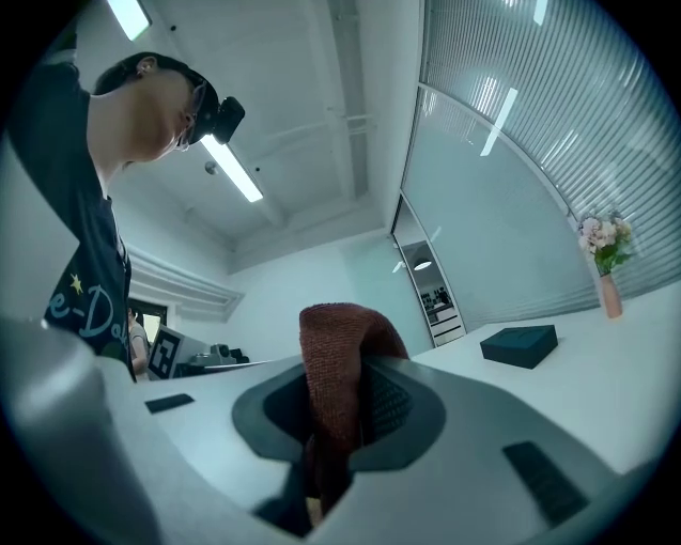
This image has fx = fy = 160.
The z-distance from the camera to the spot at (386, 293) is 2.2m.
The camera is separated from the spot at (268, 224) by 3.0m.
A straight line from the spot at (454, 369) to the spot at (340, 176) would be 2.8m long.
The distance of the spot at (386, 293) from the spot at (426, 158) is about 1.7m.
By my estimate, the spot at (454, 369) is 0.5m from the camera.
The 3D distance between the spot at (261, 244) and the spot at (268, 224) comes to 0.4m.
